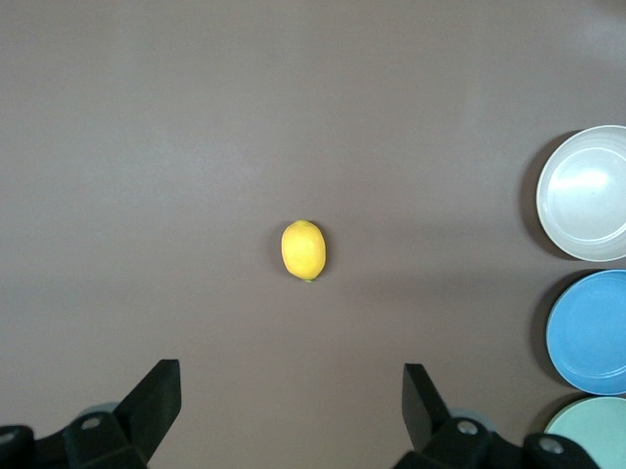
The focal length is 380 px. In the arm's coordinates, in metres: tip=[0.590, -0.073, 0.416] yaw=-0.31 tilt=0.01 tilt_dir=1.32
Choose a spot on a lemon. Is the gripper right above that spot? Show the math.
Lemon: at (304, 250)
Where the gripper would land: (309, 263)
Error right in the picture ~ -0.006 m
Error up in the picture ~ 0.018 m
Picture right, in the arm's axes = (cos(yaw), sin(yaw)) = (cos(-0.31), sin(-0.31)) = (0.952, -0.305)
Picture up, in the arm's axes = (-sin(yaw), cos(yaw)) = (0.305, 0.952)
Move = error right * picture right + error up * picture up = -0.006 * (0.952, -0.305) + 0.018 * (0.305, 0.952) = (0.000, 0.019) m
Goal = tip + move = (0.590, -0.073) + (0.000, 0.019) = (0.590, -0.054) m
Length of the move = sqrt(0.000**2 + 0.019**2) = 0.019 m
Lined up (within 0.02 m)? 0.019 < 0.02, so yes
